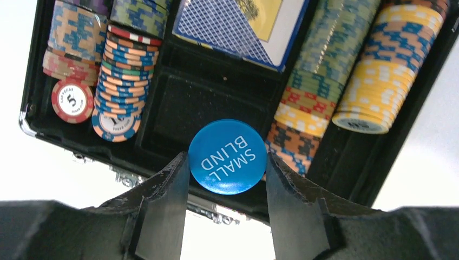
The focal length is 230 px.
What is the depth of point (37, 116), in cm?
20.2
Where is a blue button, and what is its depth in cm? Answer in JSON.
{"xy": [227, 151], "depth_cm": 14.2}
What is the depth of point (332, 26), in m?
0.155
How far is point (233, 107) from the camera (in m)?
0.206
